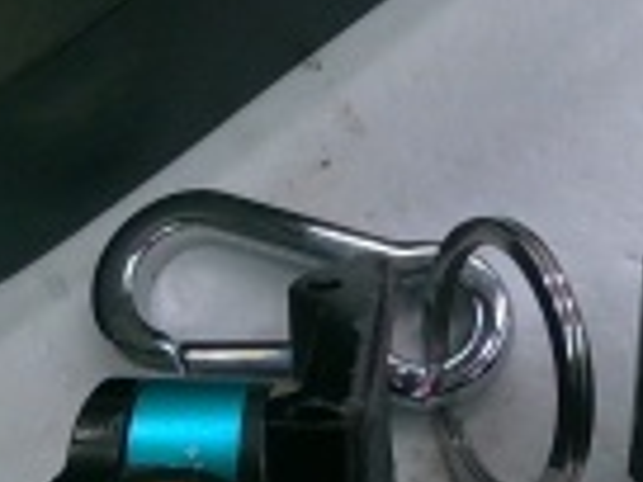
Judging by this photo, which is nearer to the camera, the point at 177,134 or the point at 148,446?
the point at 148,446

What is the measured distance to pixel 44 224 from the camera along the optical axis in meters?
0.127

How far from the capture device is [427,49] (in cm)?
13.0

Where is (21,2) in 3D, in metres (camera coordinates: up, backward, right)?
(0.032, -0.146, -0.041)

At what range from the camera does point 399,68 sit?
5.14 inches

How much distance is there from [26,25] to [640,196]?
0.278 feet

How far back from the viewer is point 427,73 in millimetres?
129

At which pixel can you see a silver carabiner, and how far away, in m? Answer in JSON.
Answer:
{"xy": [229, 205], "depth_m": 0.123}

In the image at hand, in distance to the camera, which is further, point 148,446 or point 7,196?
point 7,196

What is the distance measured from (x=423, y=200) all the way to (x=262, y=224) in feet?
0.064

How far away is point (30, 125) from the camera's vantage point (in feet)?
0.368

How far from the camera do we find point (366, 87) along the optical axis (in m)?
0.131

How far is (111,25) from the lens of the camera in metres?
0.108

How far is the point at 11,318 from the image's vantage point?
131 millimetres

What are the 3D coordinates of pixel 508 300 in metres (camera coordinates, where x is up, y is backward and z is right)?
(-0.007, -0.115, 0.021)

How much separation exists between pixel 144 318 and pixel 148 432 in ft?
0.144
